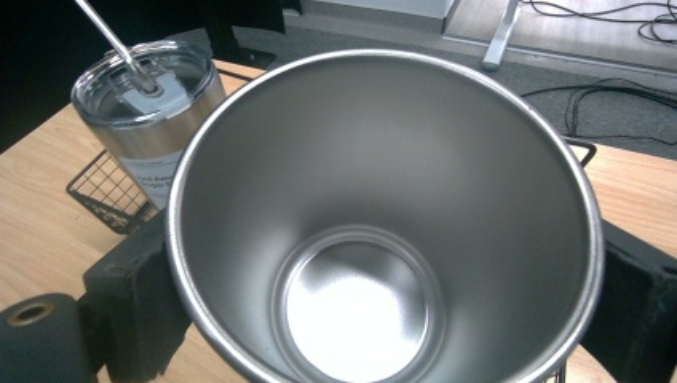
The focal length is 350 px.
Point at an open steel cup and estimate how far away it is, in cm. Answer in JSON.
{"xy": [384, 216], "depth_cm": 11.2}
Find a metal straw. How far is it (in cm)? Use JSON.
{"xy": [114, 42], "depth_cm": 20.8}
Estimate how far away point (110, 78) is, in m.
0.220
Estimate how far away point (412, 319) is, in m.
0.103
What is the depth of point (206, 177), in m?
0.076
